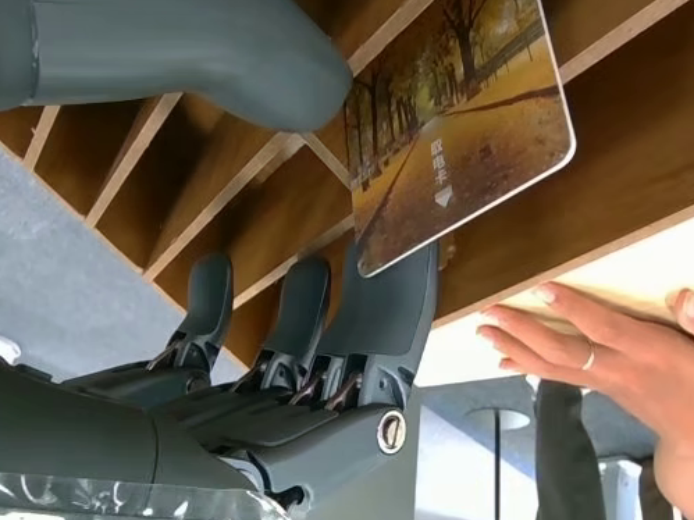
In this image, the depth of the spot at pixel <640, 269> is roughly 1.2 feet.
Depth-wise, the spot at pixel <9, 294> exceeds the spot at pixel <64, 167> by 7.5 feet.
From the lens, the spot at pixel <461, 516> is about 12.9 feet away.
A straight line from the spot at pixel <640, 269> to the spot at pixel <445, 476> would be 11.5 feet long.
